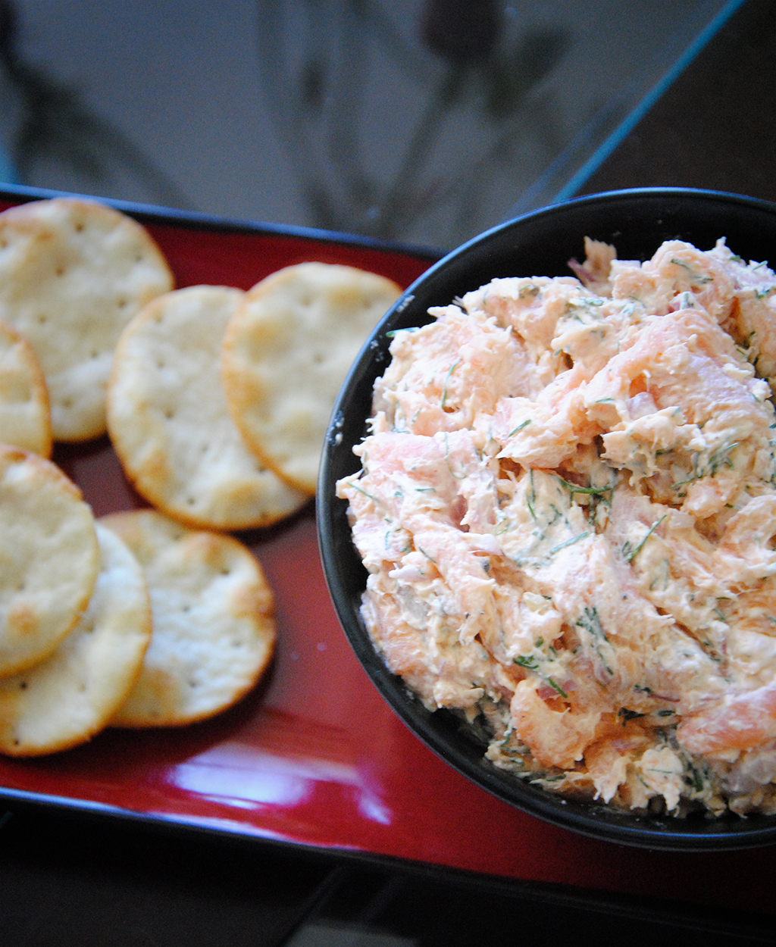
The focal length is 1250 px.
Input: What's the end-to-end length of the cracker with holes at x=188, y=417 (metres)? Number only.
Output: 0.052
